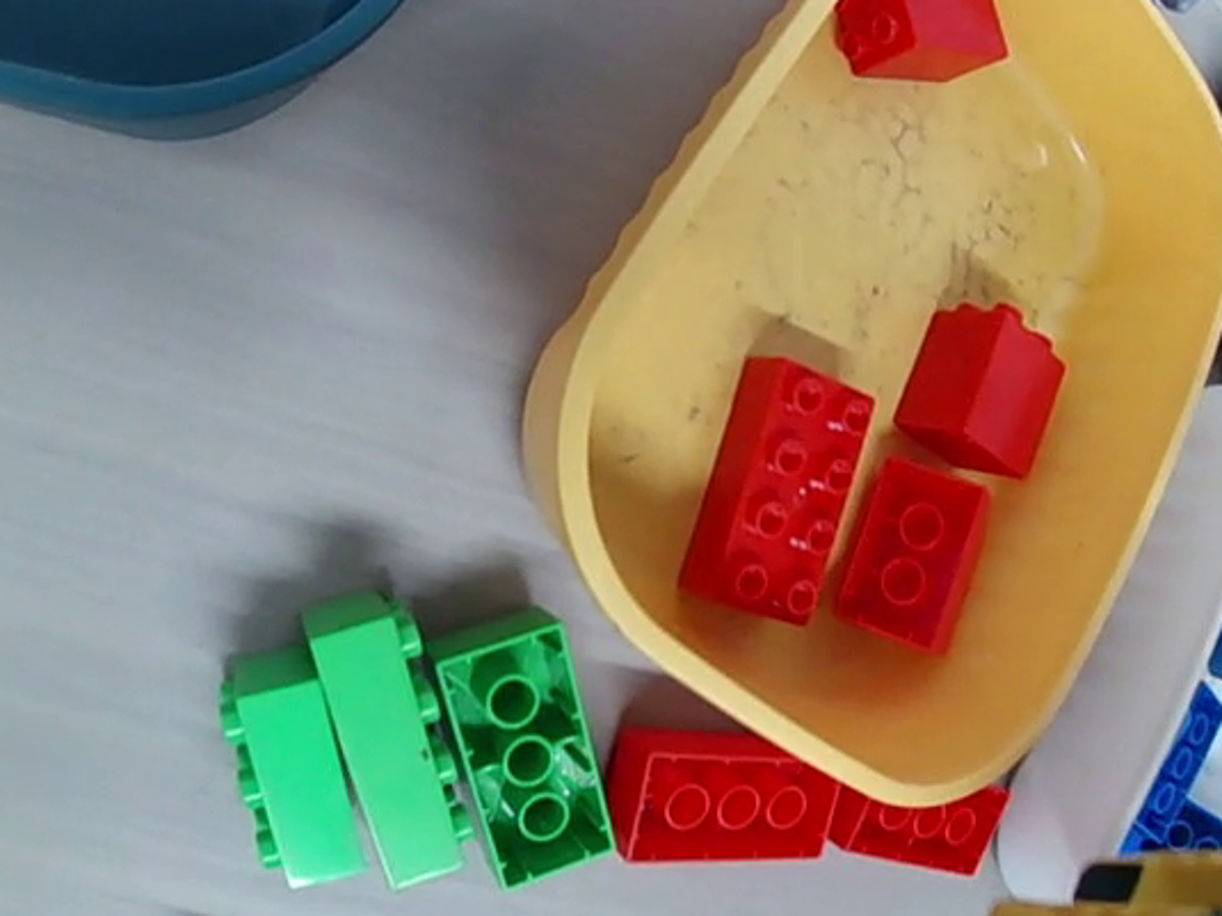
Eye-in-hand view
Q: If a vertical line swept across the image from right to left, which would it hit last: the long green lego near (364, 640) or the small red lego near (789, 453)?
A. the small red lego B. the long green lego
A: B
Q: To slide the yellow container near (832, 206) toward the centre of the photo, which side of it should I push, left or right?
A. right B. left
A: A
Q: Which half of the photo could be discarded by mistake without losing the long green lego near (364, 640), right or left?
A. right B. left
A: A
